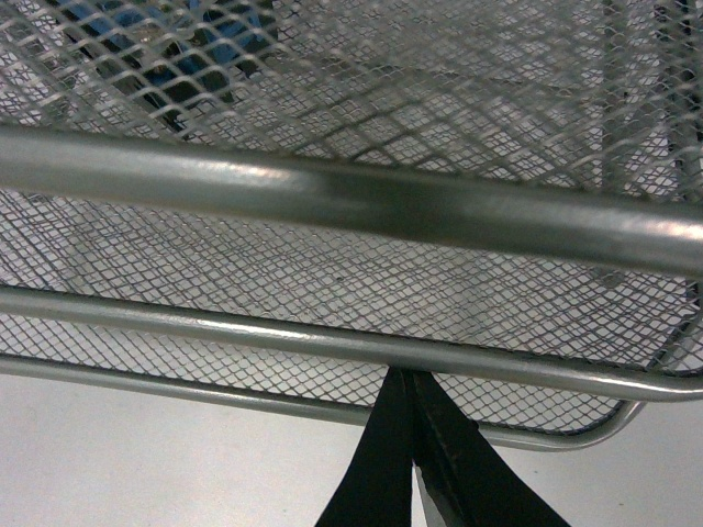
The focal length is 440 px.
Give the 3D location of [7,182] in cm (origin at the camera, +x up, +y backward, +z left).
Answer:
(1.6, -8.0, 6.4)

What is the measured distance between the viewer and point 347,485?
0.063 m

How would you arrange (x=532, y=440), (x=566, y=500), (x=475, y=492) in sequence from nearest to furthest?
(x=475, y=492), (x=532, y=440), (x=566, y=500)

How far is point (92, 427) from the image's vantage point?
175 millimetres

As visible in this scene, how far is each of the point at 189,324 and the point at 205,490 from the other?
0.110 meters

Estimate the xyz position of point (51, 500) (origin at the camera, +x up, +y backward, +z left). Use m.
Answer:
(-0.090, -0.168, 0.117)

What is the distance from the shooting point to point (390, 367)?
91mm

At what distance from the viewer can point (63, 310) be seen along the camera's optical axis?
0.304 feet

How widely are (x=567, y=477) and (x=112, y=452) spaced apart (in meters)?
0.177

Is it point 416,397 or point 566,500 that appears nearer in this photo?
point 416,397

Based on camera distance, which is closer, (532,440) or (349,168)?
(349,168)

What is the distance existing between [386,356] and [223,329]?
34mm

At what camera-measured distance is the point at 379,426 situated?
7.5 cm

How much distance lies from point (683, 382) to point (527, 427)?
0.041 meters

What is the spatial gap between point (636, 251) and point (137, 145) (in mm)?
88

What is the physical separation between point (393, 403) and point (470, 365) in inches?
0.74

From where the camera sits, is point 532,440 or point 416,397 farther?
point 532,440

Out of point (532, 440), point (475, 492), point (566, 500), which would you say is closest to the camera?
point (475, 492)

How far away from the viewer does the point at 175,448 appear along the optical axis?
6.78 inches

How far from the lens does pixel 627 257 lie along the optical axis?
7.4 cm

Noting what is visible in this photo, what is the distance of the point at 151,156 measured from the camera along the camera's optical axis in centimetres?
7.6

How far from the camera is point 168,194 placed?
0.253ft

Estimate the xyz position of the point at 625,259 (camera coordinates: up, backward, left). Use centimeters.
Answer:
(0.2, -7.5, -4.7)
